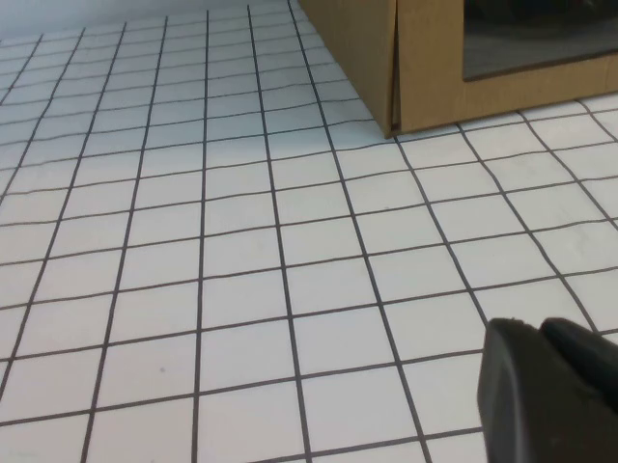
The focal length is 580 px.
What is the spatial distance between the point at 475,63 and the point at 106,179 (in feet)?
0.915

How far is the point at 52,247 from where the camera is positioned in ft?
1.219

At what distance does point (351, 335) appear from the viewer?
11.68 inches

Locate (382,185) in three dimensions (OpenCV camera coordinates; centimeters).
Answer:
(5.4, -3.6, 39.5)

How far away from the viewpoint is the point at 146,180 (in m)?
0.422

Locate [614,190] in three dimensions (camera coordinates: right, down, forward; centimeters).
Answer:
(19.6, -3.1, 37.0)

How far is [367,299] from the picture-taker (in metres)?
0.315

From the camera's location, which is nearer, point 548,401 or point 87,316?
point 548,401

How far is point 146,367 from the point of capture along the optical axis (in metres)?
0.291

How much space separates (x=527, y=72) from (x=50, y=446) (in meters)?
0.383

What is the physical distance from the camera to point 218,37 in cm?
62.5

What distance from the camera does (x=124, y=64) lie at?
0.590 meters

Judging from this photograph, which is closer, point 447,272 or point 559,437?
point 559,437

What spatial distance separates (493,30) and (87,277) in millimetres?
327

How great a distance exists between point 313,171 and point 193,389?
19.1cm

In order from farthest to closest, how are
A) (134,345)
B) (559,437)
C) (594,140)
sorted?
(594,140), (134,345), (559,437)

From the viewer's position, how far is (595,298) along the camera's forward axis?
30.3 cm

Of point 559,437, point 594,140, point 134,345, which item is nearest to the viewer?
point 559,437

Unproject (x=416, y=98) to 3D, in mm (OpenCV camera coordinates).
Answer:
(80, -99, 414)

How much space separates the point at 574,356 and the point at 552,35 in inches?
15.72

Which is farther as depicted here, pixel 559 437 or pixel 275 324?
pixel 275 324

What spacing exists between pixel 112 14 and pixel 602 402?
714 mm

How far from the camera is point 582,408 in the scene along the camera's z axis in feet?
0.265
